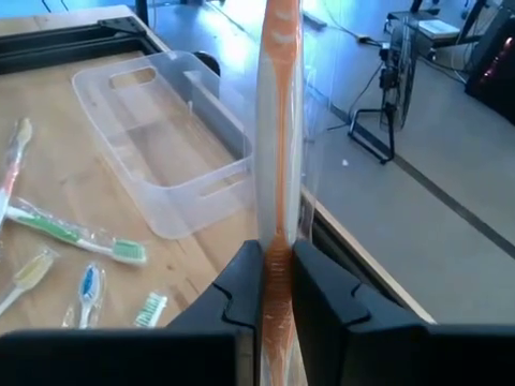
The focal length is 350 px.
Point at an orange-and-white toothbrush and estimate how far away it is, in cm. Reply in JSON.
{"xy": [280, 57], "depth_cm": 9.4}
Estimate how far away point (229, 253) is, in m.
0.327
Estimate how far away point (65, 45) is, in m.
0.516
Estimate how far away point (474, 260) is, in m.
1.443
